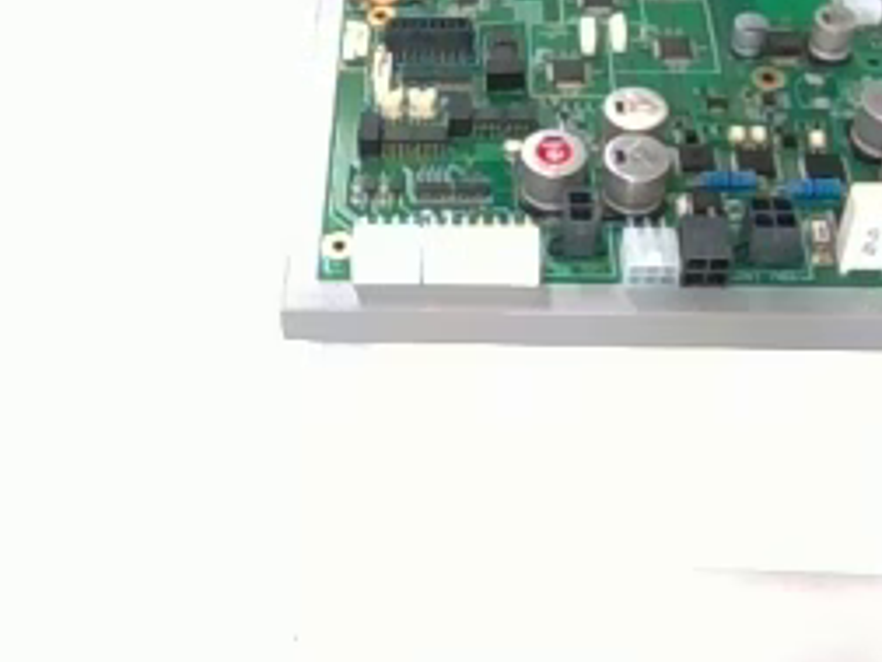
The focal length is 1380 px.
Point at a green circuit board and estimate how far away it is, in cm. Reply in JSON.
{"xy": [428, 85], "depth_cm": 44.4}
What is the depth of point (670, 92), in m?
0.436
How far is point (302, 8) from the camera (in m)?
0.706
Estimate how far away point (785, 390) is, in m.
0.527
